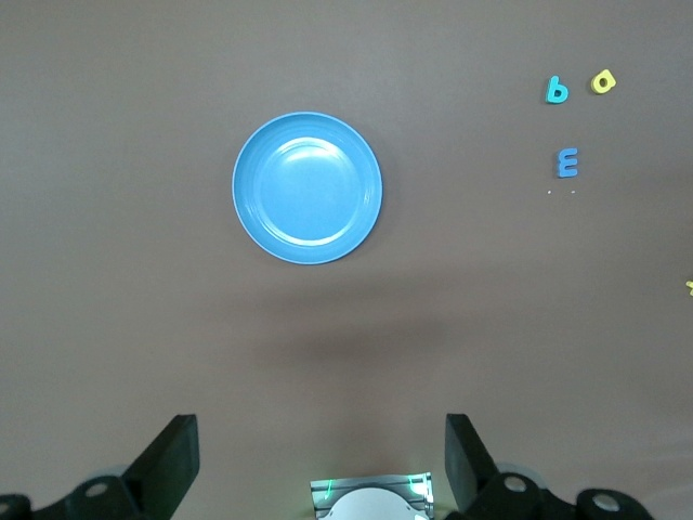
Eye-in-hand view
Question: how far r the fingers from the blue plate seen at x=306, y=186
[millimeters] No need to be exact.
Answer: 439 millimeters

